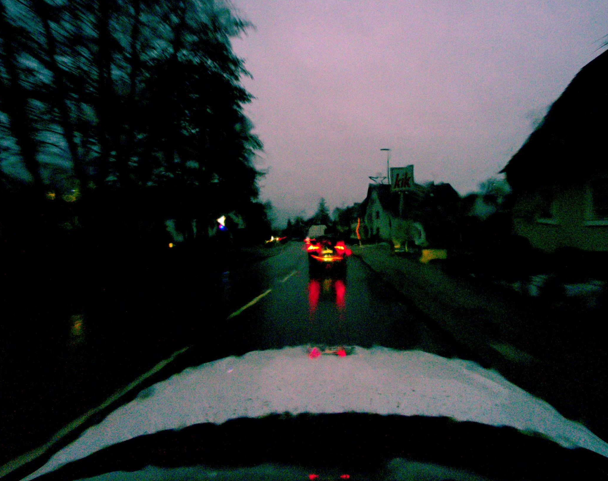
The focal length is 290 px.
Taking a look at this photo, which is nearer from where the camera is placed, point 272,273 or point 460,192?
point 272,273

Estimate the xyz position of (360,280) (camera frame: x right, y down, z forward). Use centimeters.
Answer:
(194, 134, 965)

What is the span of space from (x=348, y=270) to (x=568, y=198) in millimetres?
8314

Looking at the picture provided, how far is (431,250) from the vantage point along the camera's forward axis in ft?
49.0

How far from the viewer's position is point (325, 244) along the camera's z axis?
13011mm

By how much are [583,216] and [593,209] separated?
395 millimetres

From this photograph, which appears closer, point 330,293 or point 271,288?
point 271,288

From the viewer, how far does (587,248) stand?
8.26 meters

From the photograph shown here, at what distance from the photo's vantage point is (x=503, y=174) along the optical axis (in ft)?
39.2

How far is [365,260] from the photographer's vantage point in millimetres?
17423

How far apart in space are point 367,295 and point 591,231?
7.48m

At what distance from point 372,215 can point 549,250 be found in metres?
44.0

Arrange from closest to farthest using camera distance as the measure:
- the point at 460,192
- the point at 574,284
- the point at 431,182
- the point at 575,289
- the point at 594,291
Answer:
1. the point at 594,291
2. the point at 575,289
3. the point at 574,284
4. the point at 460,192
5. the point at 431,182

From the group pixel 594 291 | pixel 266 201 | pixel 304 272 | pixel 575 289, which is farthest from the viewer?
pixel 266 201

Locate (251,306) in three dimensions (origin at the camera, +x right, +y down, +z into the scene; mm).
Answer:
(-1195, 1505, 6742)

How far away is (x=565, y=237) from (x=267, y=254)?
21.6 metres

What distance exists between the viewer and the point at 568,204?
29.5 ft

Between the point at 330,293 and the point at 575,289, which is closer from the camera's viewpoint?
the point at 575,289

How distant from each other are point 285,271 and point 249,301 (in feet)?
18.5

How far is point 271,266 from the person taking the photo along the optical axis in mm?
15195

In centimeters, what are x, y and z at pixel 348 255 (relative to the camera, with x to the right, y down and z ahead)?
(202, 65, 1282)

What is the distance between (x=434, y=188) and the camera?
52.3m

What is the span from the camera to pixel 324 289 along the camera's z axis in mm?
12960
